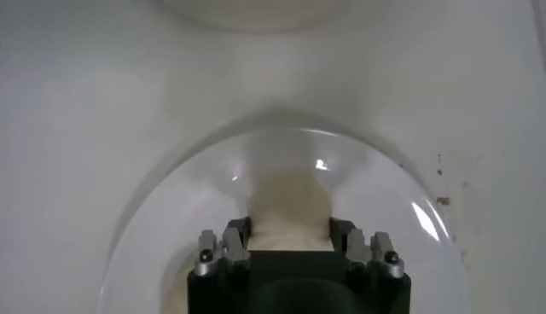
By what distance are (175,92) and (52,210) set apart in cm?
16.0

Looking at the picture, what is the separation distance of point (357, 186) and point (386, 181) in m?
0.032

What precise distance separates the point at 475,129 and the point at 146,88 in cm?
36.9

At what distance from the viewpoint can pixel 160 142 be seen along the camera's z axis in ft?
0.914

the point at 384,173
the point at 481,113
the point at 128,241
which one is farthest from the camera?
the point at 481,113

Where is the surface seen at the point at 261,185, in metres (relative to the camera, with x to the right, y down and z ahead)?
(-0.014, 0.026, 0.267)

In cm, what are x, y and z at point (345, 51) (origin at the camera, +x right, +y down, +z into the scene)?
(7.8, -12.0, 31.4)

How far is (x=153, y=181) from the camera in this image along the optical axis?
0.274 metres

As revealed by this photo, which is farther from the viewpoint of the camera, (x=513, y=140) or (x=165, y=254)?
(x=513, y=140)

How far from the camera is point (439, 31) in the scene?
332 mm

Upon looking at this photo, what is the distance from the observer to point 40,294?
252mm

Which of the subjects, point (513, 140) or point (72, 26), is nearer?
point (72, 26)

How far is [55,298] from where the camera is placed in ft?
0.829

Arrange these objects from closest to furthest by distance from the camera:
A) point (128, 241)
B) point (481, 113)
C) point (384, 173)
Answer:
point (128, 241), point (384, 173), point (481, 113)

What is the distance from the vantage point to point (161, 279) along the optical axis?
0.818 ft

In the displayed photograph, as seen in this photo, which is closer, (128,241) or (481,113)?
(128,241)

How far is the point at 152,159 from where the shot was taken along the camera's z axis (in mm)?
276

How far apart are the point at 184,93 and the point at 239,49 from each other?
0.244 feet

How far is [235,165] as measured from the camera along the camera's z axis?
25.9cm

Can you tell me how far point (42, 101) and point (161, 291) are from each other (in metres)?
0.216

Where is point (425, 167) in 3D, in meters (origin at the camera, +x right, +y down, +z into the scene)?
(0.167, 0.011, 0.311)

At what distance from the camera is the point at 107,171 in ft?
0.885
